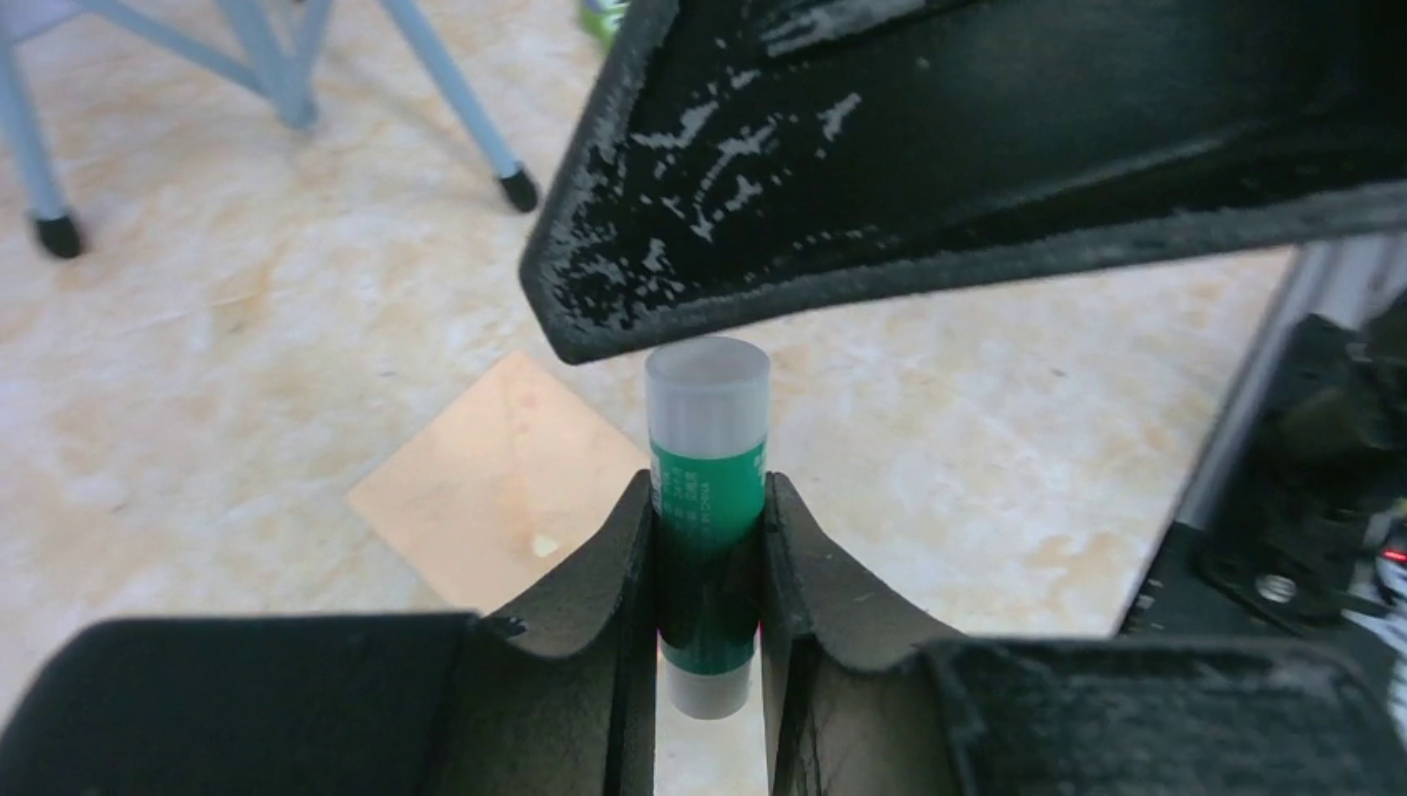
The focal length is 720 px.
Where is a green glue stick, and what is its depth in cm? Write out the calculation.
Pixel: (705, 373)
Edge pixels: (659, 528), (759, 528)
Size in pixels = 759 - 659 = 100 px
Physical size ≈ 1.6 cm
Depth = focal length · physical size / size in pixels = 720 · 1.6 / 100 = 11.5 cm
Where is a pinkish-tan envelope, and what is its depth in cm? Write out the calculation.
Pixel: (500, 485)
Edge pixels: (412, 563), (590, 409)
Size in pixels = √((590 - 412)² + (563 - 409)²) = 235 px
Physical size ≈ 11.0 cm
Depth = focal length · physical size / size in pixels = 720 · 11.0 / 235 = 33.7 cm
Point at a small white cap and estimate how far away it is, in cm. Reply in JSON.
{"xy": [705, 695], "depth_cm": 13.4}
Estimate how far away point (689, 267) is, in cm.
6.9
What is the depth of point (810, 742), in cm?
7.8
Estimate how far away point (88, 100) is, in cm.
42.6
